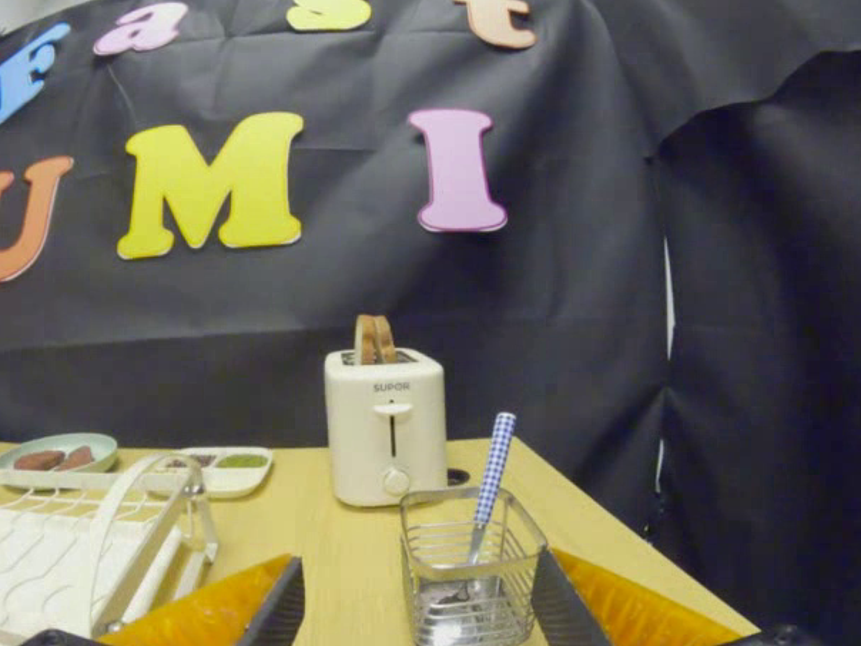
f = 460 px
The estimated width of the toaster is twelve centimetres.
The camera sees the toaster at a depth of forty-four centimetres.
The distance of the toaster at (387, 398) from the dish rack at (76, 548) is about thirty-five centimetres.
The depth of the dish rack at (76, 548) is thirty-one centimetres.
